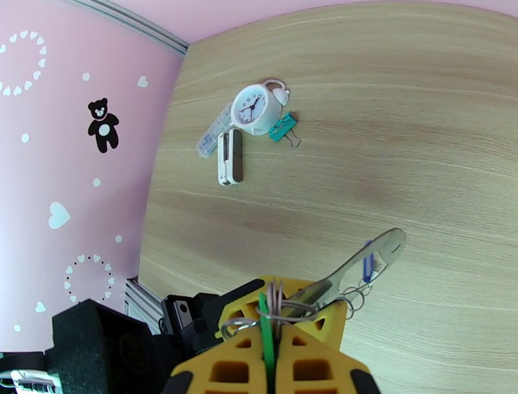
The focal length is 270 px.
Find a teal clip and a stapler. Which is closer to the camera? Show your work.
Teal clip: pixel (287, 122), depth ~ 44.2 cm
Stapler: pixel (229, 140), depth ~ 49.4 cm
Compare the depths: 44.2 < 49.4
Closer: teal clip
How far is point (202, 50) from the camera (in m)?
0.641
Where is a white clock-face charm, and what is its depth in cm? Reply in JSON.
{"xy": [250, 104], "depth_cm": 47.0}
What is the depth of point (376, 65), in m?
0.377
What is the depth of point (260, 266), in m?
0.457
